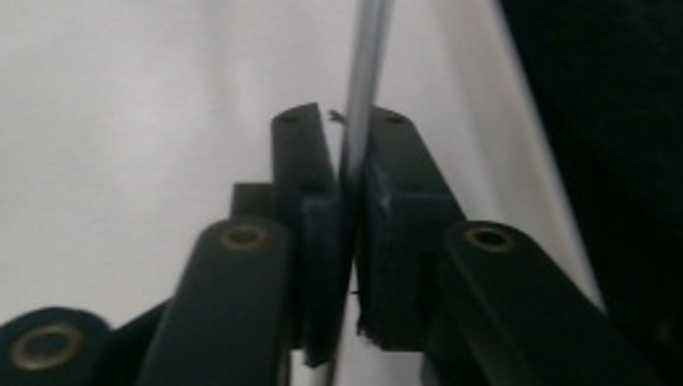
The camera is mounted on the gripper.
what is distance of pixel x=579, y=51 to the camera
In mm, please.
158 mm
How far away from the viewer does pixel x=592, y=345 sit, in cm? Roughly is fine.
6 cm
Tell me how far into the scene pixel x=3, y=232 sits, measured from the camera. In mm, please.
130 mm
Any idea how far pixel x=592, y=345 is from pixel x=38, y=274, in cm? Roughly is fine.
12 cm
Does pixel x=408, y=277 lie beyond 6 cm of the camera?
yes
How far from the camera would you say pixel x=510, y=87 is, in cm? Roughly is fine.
12 cm
